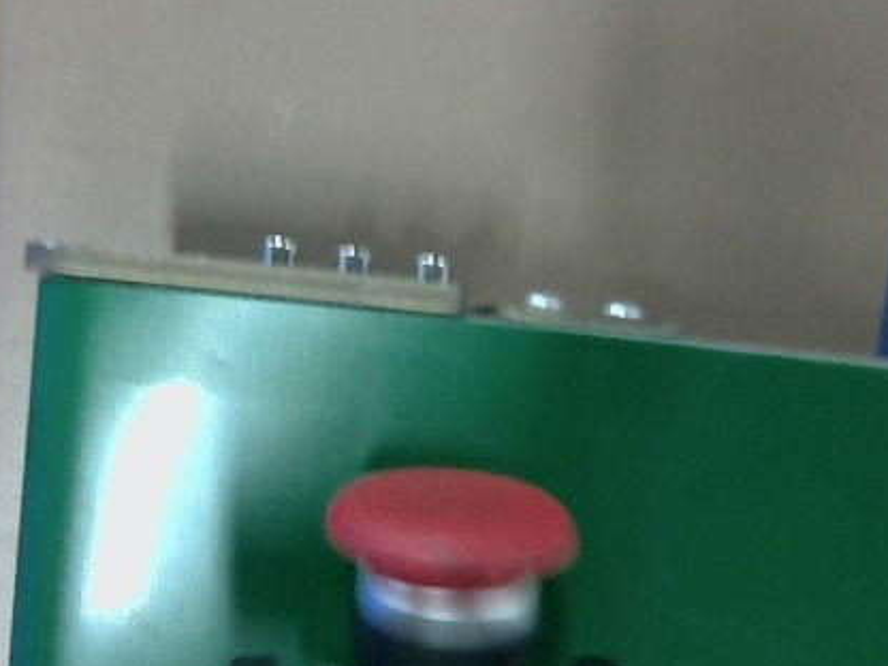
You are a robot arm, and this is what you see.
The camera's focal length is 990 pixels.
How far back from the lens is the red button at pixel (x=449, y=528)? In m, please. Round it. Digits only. 0.16
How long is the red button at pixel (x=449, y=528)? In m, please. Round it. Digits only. 0.04
